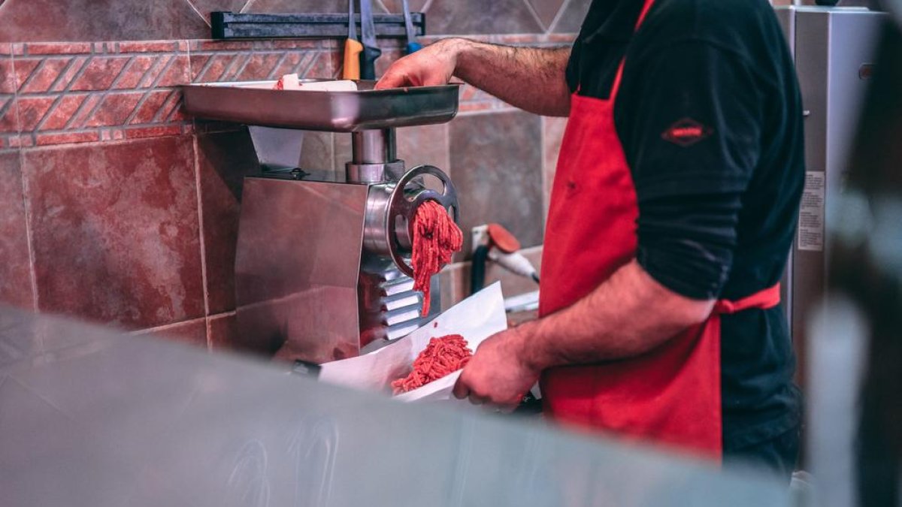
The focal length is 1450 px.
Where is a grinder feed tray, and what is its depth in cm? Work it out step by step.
Location: (320, 104)
Opposite edges: (185, 102), (455, 107)
Span in the image = √((455 - 185)² + (107 - 102)²) = 270 px
Physical span ≈ 43.5 cm
Distance = focal length × physical span / span in the image = 1450 × 43.5 / 270 = 233.6 cm
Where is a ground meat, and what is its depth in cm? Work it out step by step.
Location: (432, 245)
Opposite edges: (423, 315), (438, 204)
Span in the image = √((438 - 423)² + (315 - 204)²) = 112 px
Physical span ≈ 18.5 cm
Distance = focal length × physical span / span in the image = 1450 × 18.5 / 112 = 239.5 cm
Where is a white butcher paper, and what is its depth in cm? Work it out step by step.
Location: (407, 349)
Opposite edges: (326, 381), (503, 308)
Span in the image = √((503 - 326)² + (381 - 308)²) = 191 px
Physical span ≈ 31.0 cm
Distance = focal length × physical span / span in the image = 1450 × 31.0 / 191 = 235.3 cm
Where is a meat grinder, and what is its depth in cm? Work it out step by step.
Location: (330, 216)
Opposite edges: (328, 360), (330, 92)
Span in the image = √((330 - 328)² + (360 - 92)²) = 268 px
Physical span ≈ 45.2 cm
Distance = focal length × physical span / span in the image = 1450 × 45.2 / 268 = 244.6 cm
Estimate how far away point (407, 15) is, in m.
2.86
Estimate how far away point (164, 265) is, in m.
2.59
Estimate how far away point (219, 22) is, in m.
2.58
